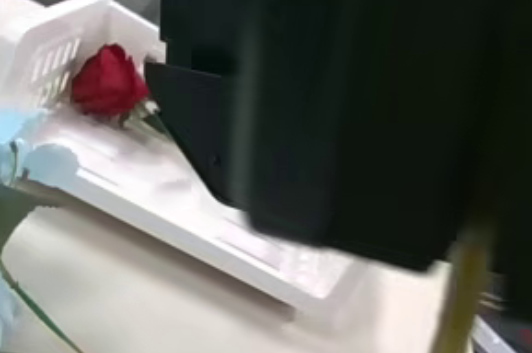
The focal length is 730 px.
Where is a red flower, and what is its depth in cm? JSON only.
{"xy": [109, 83], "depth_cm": 75.0}
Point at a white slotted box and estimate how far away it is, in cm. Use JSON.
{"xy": [142, 181], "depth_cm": 73.0}
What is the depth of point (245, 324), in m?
0.635
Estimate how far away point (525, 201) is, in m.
0.066
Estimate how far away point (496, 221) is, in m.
0.068
